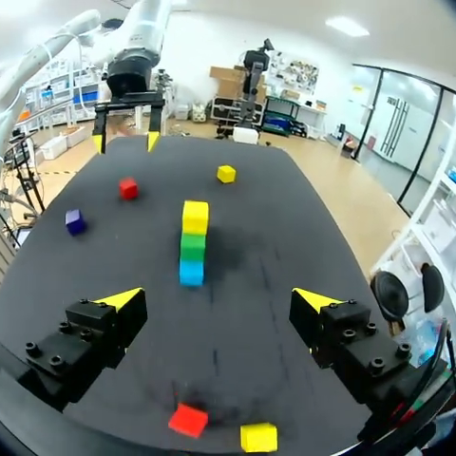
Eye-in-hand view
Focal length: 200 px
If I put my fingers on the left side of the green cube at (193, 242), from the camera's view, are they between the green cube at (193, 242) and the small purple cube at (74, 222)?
yes
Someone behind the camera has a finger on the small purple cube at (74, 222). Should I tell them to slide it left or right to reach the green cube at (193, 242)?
right
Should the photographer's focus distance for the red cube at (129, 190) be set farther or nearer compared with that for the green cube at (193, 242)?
farther
